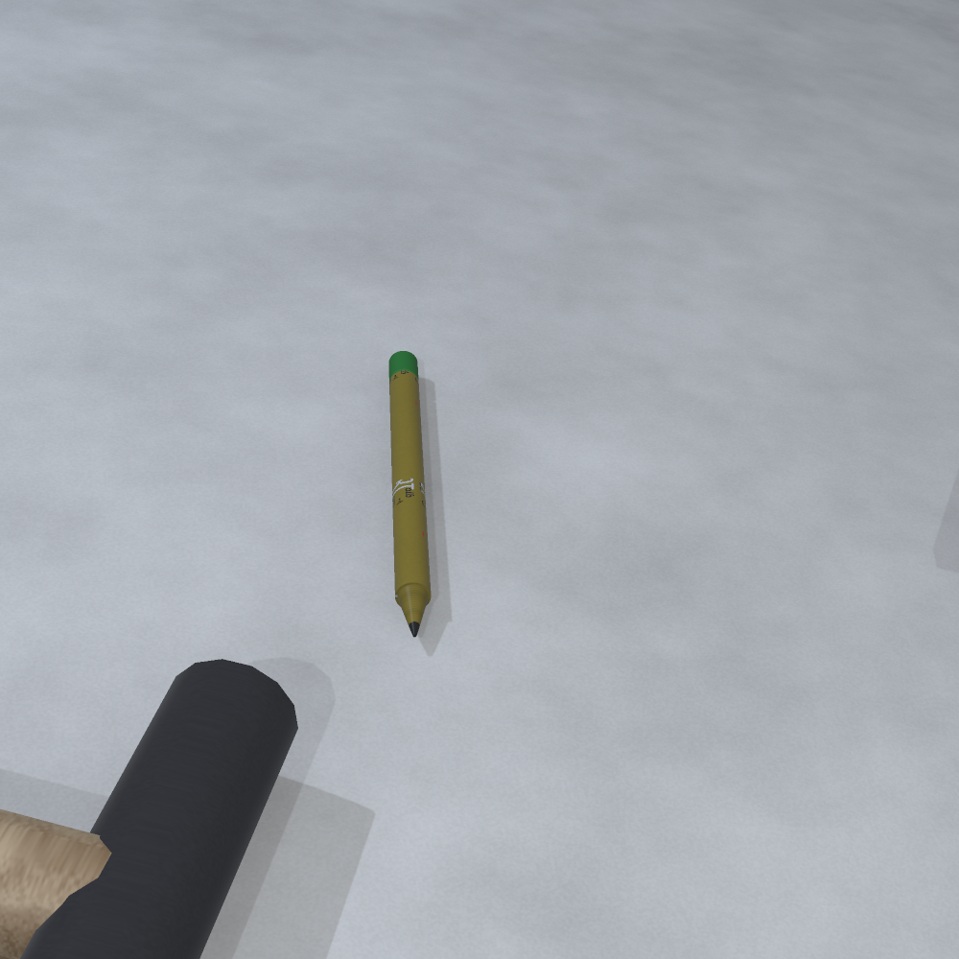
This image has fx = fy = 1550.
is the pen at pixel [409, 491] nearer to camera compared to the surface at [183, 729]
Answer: nope
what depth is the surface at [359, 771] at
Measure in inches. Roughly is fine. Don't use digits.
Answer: thirteen inches
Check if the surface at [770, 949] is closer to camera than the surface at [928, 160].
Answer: yep
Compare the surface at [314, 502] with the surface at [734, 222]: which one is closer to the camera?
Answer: the surface at [314, 502]
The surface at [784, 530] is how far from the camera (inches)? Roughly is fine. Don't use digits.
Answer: seventeen inches
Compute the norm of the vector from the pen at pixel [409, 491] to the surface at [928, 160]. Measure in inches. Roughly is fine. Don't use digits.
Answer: sixteen inches
